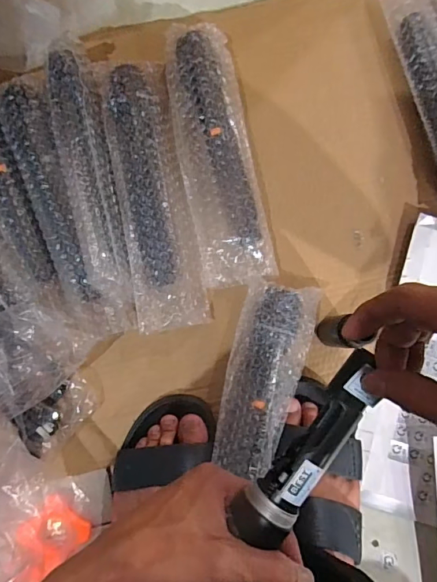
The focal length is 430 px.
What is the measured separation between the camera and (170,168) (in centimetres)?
48.1

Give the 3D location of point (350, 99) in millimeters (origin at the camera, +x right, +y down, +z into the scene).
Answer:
(158, -229, 519)

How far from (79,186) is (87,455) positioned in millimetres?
287

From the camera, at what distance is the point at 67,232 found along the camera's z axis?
0.45m

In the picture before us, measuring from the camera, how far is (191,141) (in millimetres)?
473

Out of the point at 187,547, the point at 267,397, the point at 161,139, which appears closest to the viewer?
the point at 187,547

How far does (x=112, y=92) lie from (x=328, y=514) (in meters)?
0.48

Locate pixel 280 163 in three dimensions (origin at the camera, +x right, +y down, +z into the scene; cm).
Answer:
(7.3, -15.0, 51.1)

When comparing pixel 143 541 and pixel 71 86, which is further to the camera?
pixel 71 86

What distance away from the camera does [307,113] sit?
52.1cm

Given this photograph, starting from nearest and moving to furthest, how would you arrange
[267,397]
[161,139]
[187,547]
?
[187,547]
[267,397]
[161,139]

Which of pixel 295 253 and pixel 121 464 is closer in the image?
pixel 121 464

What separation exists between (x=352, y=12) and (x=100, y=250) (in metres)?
0.42

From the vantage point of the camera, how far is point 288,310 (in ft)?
1.44

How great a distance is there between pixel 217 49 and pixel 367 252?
28.3cm

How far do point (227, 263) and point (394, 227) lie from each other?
200mm

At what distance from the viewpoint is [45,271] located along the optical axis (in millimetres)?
458

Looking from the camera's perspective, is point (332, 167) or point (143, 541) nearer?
point (143, 541)

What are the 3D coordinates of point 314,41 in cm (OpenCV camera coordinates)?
(11.6, -30.2, 52.5)

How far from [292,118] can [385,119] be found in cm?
10.9

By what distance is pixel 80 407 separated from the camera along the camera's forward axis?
46.2 centimetres

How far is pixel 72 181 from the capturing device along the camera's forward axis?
44.1 cm

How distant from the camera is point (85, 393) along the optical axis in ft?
1.53
